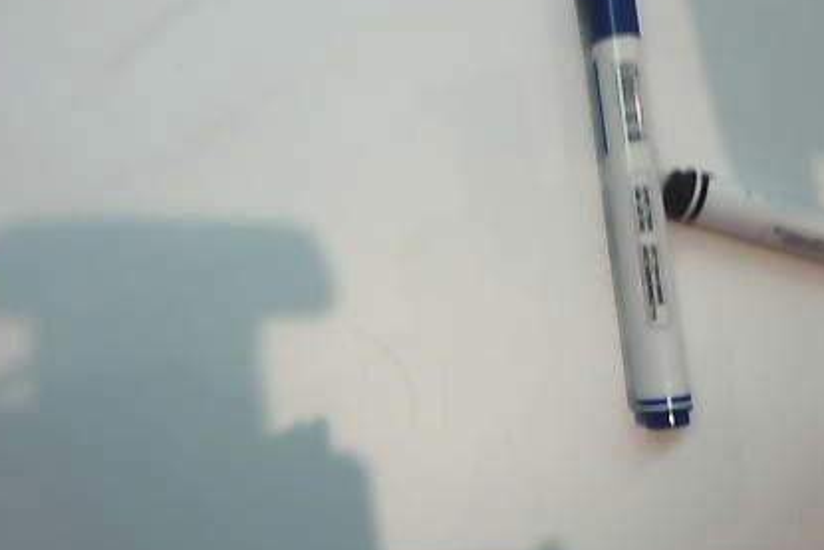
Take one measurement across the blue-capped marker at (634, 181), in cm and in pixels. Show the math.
Real size ≈ 1.6 cm
Edge pixels: (602, 186), (657, 178)
Size in pixels = √((657 − 602)² + (186 − 178)²) = 56 px
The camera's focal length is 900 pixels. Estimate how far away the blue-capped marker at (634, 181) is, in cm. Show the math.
Depth = focal length × real size / size in pixels = 900 × 1.6 / 56 = 25.7 cm
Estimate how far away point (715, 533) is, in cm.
26.3
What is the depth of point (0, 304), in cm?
23.7
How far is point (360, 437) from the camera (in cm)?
24.9
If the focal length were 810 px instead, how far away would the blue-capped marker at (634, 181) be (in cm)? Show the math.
Depth = focal length × real size / size in pixels = 810 × 1.6 / 56 = 23.1 cm
